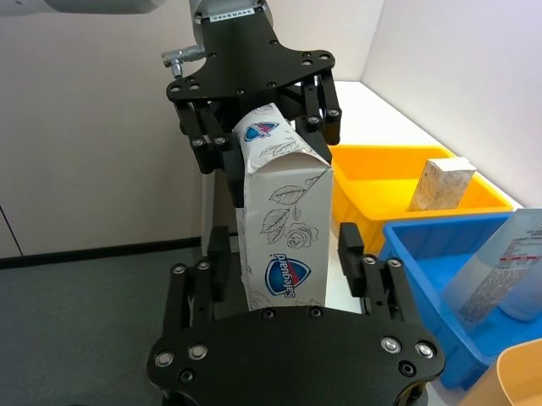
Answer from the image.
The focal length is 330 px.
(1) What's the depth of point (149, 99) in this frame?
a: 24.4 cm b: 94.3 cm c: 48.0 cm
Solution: b
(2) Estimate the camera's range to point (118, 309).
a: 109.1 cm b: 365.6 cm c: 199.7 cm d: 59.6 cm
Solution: a
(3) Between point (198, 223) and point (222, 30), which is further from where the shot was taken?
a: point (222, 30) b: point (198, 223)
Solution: b
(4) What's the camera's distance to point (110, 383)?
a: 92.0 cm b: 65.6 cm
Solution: a
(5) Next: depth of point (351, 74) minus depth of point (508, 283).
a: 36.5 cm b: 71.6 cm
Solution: b
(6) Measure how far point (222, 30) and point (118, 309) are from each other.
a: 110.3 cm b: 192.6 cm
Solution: a
